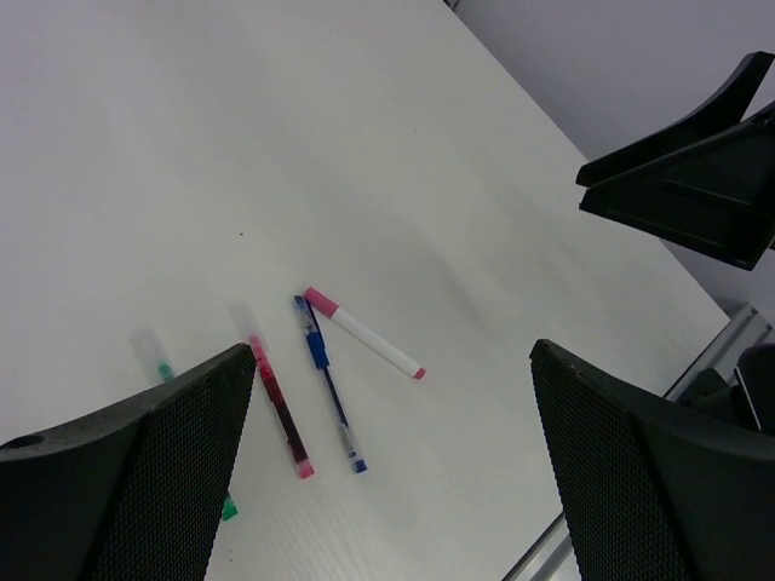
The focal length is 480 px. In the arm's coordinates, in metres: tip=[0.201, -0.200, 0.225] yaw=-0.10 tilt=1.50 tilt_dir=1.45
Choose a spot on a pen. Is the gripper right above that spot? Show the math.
Pen: pixel (313, 335)
Going straight down, the gripper lands at: (268, 498)
Offset right in the picture: about 0.015 m
Offset up in the picture: about 0.122 m
Picture right, in the arm's axes = (cos(yaw), sin(yaw)) = (cos(-0.10), sin(-0.10)) = (0.995, -0.100)
Picture up, in the arm's axes = (-sin(yaw), cos(yaw)) = (0.100, 0.995)
Move = offset right * picture right + offset up * picture up = 0.015 * (0.995, -0.100) + 0.122 * (0.100, 0.995) = (0.027, 0.120) m
Target = tip + move = (0.201, -0.200) + (0.027, 0.120) = (0.228, -0.080) m
Length of the move = sqrt(0.027^2 + 0.120^2) = 0.123 m
Lined up (within 0.02 m)? 0.123 >= 0.02, so no
